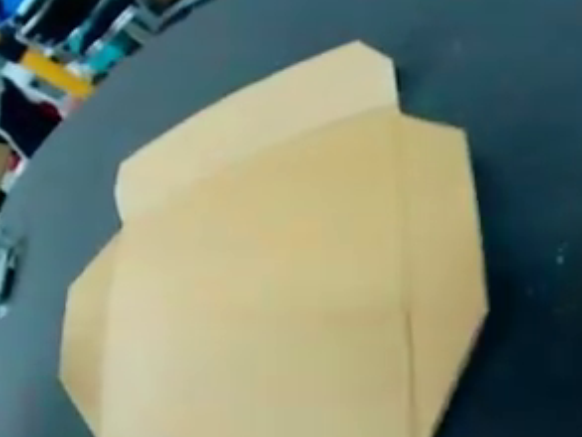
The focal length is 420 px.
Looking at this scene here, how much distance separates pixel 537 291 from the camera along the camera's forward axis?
0.367ft

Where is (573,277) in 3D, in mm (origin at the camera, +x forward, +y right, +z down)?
(107, 86, 14)

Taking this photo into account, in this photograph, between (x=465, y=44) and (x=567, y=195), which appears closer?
(x=567, y=195)

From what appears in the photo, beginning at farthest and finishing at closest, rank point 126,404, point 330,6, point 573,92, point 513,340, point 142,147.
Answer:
point 142,147, point 330,6, point 126,404, point 573,92, point 513,340

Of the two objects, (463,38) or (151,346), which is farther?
(151,346)

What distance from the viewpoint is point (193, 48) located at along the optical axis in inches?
13.26

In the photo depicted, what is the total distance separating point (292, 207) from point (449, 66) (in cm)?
9.5

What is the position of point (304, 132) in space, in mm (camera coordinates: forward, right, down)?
(196, 5, -41)

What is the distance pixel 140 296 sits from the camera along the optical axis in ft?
0.74

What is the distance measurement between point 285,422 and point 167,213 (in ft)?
0.47

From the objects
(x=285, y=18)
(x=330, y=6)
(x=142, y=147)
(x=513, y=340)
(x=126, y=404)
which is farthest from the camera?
(x=142, y=147)

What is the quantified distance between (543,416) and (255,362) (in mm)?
110

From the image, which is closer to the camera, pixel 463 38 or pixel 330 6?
pixel 463 38

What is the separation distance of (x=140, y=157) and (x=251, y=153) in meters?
0.08

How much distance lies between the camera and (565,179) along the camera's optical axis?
0.12m

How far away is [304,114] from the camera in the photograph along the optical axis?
0.19 metres

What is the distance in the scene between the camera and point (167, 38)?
1.297 ft

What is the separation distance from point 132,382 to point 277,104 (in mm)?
161

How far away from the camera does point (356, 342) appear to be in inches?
5.43

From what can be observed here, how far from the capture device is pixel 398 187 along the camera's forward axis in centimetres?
15.4

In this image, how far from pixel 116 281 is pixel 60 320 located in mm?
97

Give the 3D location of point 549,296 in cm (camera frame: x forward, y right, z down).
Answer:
(10.9, 7.9, 2.1)

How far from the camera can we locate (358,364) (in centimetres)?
13.4
